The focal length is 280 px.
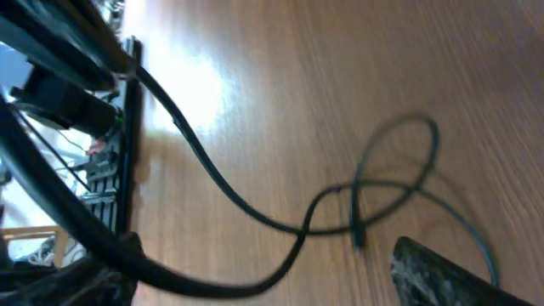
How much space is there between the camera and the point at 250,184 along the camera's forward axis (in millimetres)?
382

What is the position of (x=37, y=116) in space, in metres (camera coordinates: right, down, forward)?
(-0.313, -0.048, 0.368)

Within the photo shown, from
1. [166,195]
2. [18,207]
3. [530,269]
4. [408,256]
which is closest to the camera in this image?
[408,256]

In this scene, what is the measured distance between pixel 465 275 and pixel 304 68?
1.254ft

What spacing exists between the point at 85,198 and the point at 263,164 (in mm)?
303

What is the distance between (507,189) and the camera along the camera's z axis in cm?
28.1

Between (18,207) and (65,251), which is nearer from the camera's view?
(65,251)

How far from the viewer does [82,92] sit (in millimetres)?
406

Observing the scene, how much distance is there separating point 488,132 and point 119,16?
0.74 m

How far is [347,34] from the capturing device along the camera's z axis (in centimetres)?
41.0

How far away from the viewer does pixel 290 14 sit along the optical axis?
0.46m

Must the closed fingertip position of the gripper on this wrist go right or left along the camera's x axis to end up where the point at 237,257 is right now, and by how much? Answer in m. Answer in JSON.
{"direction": "left", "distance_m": 0.041}

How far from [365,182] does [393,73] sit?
6.01 inches

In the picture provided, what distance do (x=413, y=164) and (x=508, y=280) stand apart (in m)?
0.14

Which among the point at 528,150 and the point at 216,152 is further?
the point at 216,152

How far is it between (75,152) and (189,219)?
29.0 cm

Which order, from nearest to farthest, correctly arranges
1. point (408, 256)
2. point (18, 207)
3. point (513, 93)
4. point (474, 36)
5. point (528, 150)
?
point (408, 256) → point (528, 150) → point (513, 93) → point (474, 36) → point (18, 207)

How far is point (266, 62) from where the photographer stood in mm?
444

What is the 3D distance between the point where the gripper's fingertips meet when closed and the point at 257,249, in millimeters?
270

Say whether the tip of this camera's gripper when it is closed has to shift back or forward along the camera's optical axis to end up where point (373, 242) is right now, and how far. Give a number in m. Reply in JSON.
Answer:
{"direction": "forward", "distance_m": 0.212}

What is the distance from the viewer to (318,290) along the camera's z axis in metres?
0.31

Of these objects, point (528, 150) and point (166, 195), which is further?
point (166, 195)

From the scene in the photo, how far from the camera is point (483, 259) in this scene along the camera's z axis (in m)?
0.27

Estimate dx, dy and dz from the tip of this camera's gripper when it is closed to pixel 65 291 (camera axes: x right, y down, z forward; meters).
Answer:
(-0.044, -0.004, -0.035)

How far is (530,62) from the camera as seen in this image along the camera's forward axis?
1.024ft

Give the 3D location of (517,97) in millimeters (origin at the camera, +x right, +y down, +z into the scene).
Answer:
(276, -61, 305)

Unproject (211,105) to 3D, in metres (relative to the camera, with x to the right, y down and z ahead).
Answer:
(-0.096, -0.075, 0.454)
